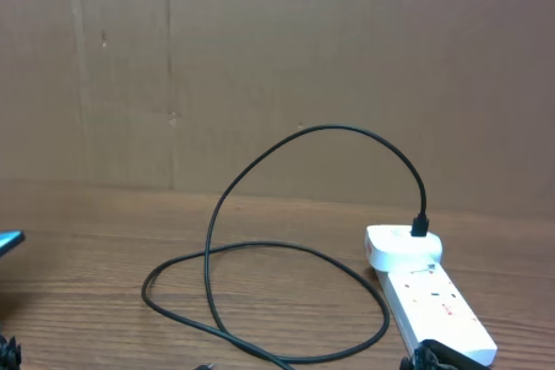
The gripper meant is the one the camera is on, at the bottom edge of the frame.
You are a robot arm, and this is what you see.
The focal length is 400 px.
For the fingertips to be even with the power strip near (435, 316), the arm must advance 0.20 meters.
Lining my fingers up with the power strip near (435, 316) takes a sideways move of 0.18 meters right.
